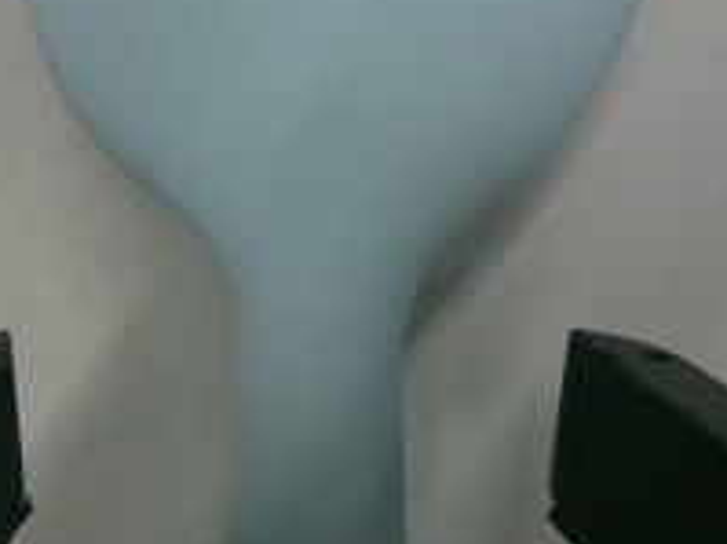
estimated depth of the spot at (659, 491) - 0.08 metres.
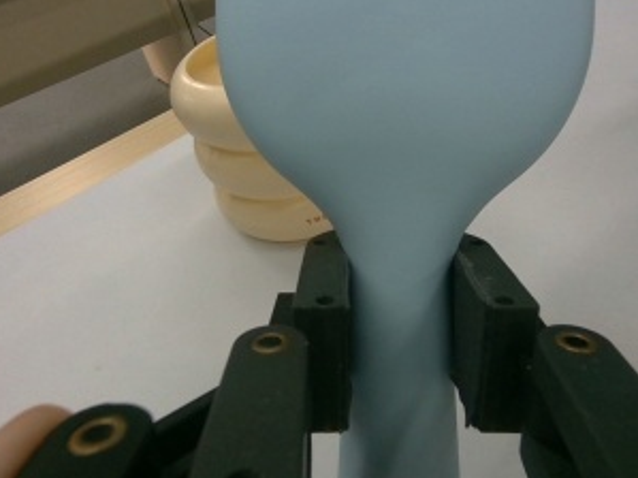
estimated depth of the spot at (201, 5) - 1.53 metres.
